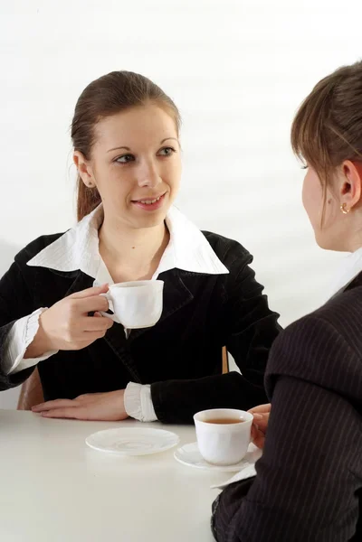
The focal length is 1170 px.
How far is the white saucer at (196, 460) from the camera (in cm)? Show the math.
Endpoints: (174, 455), (259, 457)
Real size ≈ 12.8 cm
Size in the image = √((259 − 174)² + (457 − 455)²) = 85 px
Distance = focal length × real size / size in the image = 1170 × 12.8 / 85 = 176.2 cm
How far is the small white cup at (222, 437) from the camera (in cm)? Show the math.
Endpoints: (193, 418), (252, 418)
Real size ≈ 8.7 cm
Size in the image = 252 − 193 = 59 px
Distance = focal length × real size / size in the image = 1170 × 8.7 / 59 = 172.5 cm
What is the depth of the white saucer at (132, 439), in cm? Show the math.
Endpoints: (85, 441), (179, 441)
Real size ≈ 15.0 cm
Size in the image = 179 − 85 = 94 px
Distance = focal length × real size / size in the image = 1170 × 15.0 / 94 = 186.7 cm
